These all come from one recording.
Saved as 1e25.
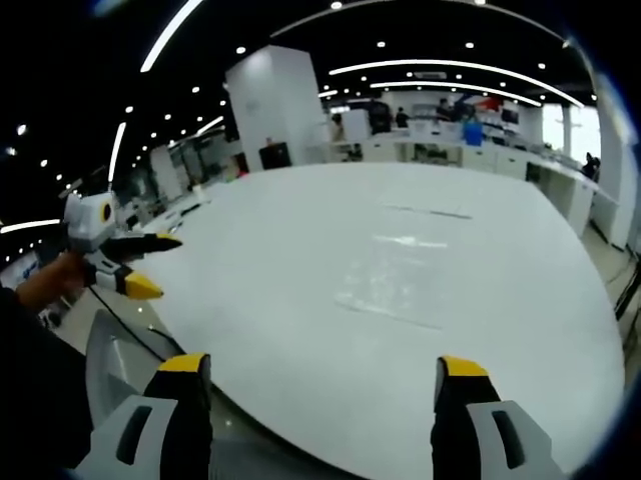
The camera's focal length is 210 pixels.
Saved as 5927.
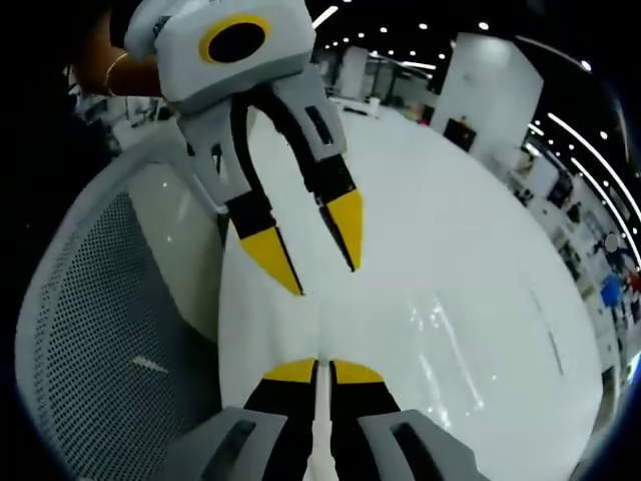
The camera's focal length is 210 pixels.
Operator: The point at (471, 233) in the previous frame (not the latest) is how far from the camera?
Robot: It's about 0.410 m away.
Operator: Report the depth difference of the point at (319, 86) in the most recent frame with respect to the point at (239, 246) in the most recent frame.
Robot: About -0.157 m.
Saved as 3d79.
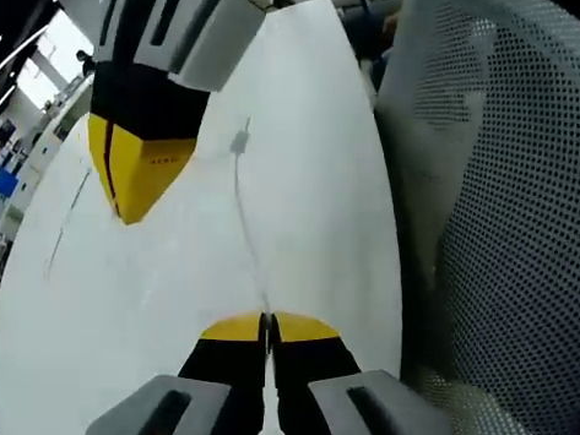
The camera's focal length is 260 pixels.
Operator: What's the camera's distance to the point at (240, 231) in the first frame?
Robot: It's 0.621 m away.
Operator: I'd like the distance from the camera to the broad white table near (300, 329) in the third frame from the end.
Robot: I'd estimate 0.294 m.
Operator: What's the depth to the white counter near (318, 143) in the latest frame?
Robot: 0.254 m, roughly.
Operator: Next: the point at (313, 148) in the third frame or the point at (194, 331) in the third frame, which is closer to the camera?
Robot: It looks like the point at (194, 331) in the third frame is nearer.
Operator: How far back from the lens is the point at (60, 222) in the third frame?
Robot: Looks like 0.413 m.
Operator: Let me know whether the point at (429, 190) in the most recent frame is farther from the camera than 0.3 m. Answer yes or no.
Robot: no
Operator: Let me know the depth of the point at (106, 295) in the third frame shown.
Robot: Somewhere near 0.256 m.
